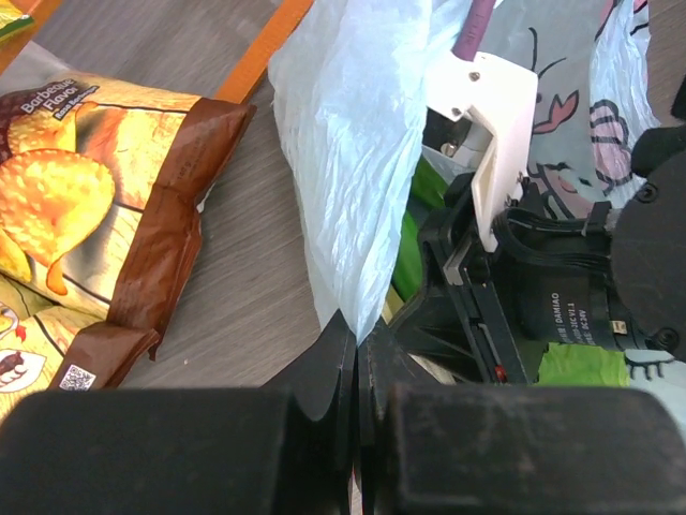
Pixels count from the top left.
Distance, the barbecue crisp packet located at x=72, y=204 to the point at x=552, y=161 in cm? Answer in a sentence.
It's about 33.1 centimeters.
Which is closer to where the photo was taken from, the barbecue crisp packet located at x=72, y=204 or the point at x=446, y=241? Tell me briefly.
The point at x=446, y=241, by the look of it.
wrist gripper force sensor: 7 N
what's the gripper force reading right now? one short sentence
The gripper force sensor reads 7 N.
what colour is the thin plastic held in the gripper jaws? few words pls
Pale, translucent blue
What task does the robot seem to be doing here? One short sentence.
It seems to be holding a plastic bag open so items can be packed into it.
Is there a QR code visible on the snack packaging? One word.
Yes
